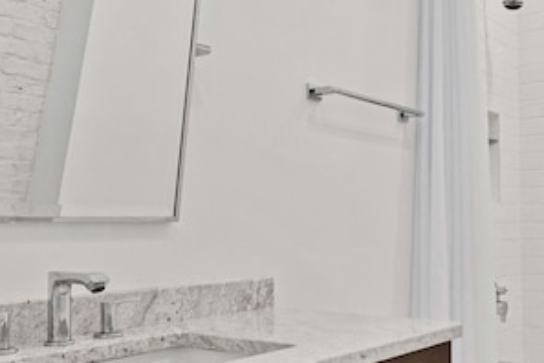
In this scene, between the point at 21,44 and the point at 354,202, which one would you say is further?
the point at 354,202

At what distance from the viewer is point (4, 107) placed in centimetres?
141

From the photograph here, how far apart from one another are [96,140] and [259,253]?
1.75ft

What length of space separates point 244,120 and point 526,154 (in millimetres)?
1915

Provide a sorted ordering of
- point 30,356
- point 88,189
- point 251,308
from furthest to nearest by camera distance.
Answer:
point 251,308, point 88,189, point 30,356

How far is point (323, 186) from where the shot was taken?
6.94 ft

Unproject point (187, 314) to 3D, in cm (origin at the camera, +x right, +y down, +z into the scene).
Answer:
(-19, 30, 166)

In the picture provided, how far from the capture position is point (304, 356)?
1.15 meters

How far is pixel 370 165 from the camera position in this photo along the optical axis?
2300 millimetres

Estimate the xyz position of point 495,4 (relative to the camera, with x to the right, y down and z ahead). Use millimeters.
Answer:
(1018, -810, 3196)

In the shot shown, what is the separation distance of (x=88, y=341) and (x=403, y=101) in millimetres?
1455

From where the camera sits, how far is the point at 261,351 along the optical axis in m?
1.33

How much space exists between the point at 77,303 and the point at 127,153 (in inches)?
13.3

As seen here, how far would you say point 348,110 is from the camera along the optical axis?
2.22m

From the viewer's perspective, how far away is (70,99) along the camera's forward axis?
1514 mm

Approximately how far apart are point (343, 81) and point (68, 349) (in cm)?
122

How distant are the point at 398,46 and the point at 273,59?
653 mm

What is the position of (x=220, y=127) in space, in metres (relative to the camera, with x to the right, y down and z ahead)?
(-0.12, -0.13, 1.82)

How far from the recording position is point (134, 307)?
155 cm

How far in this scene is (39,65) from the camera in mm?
1464

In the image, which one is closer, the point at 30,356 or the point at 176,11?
the point at 30,356

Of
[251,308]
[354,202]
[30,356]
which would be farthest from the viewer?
[354,202]

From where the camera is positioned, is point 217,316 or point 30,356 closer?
point 30,356
